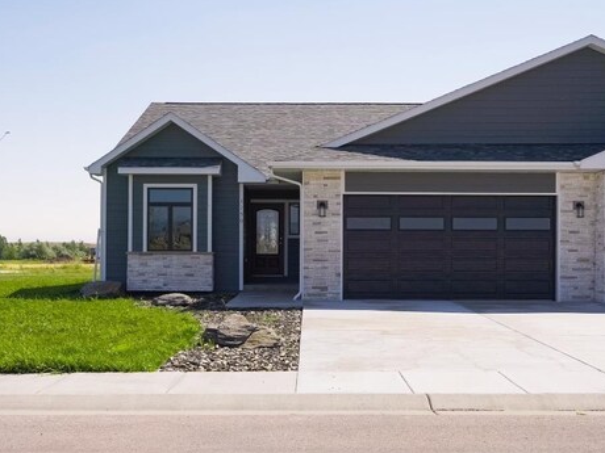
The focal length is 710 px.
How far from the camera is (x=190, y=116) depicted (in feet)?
73.7

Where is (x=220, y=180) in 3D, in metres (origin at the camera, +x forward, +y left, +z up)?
(18.73, 2.18, 1.22)

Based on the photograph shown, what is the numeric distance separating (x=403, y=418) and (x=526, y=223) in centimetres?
1084

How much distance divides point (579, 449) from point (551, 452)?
264mm

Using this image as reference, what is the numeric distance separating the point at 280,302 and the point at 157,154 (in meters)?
5.76

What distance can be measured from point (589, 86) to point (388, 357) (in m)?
11.4

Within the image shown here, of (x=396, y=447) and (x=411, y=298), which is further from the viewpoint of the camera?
(x=411, y=298)

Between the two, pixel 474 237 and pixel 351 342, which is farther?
pixel 474 237

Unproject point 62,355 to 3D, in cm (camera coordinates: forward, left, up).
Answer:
(939, 318, -171)

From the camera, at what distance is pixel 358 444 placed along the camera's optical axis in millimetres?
5990

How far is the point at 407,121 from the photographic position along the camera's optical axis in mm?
17662

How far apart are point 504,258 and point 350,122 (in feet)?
24.5

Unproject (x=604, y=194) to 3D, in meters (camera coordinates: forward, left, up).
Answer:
(16.06, -6.87, 0.72)

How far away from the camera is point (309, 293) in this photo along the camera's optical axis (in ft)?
54.6

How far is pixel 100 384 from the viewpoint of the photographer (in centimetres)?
814

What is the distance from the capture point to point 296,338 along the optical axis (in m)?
11.3

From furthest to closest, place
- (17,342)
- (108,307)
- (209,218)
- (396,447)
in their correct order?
(209,218) → (108,307) → (17,342) → (396,447)

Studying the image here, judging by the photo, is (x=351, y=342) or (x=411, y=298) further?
(x=411, y=298)

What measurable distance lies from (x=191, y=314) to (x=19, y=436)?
26.3 feet

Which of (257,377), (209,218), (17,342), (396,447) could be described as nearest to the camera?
(396,447)

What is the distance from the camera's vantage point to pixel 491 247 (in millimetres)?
16615

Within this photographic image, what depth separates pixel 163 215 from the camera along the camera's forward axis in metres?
18.6

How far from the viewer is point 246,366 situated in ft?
30.0
